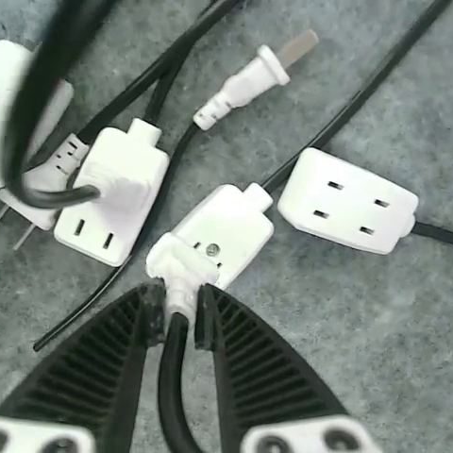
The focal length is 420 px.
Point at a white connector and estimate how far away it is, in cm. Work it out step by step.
Pixel: (215, 231)
Edges: (202, 255), (265, 192)
Size in the image = √((265 − 202)² + (255 − 192)²) = 89 px
Actual size ≈ 3.6 cm
Distance from the camera = focal length × actual size / size in the image = 420 × 3.6 / 89 = 17.0 cm
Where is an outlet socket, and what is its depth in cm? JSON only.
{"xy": [346, 202], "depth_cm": 16.3}
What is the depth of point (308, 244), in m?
0.190
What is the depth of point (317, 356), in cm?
20.3
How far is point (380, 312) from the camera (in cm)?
19.9
